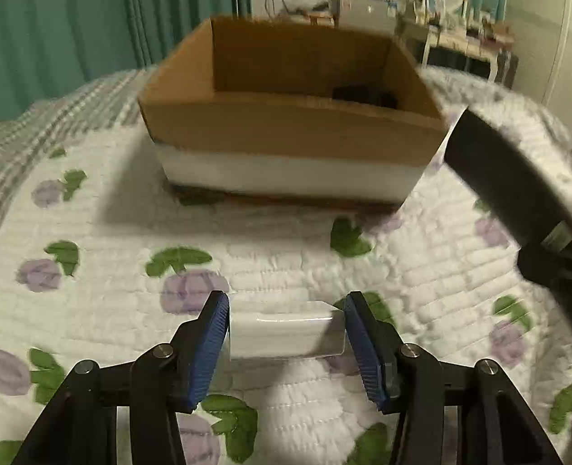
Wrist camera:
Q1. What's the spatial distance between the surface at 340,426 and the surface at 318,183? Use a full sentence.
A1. The segment joining the surface at 340,426 and the surface at 318,183 has a length of 16.6 centimeters.

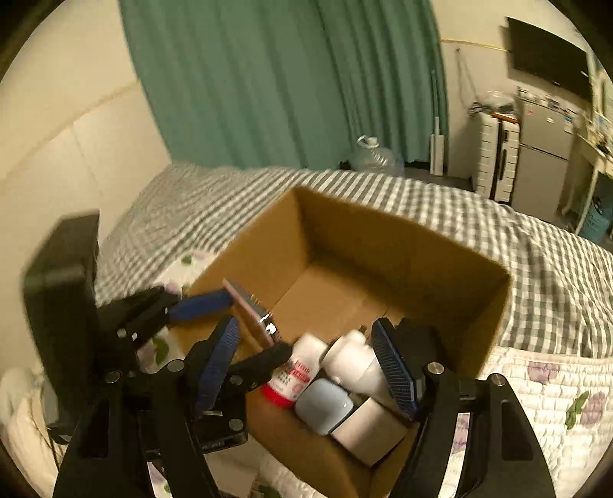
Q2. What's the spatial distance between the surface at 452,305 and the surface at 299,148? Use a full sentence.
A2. The segment joining the surface at 452,305 and the surface at 299,148 has a length of 150.3 centimeters.

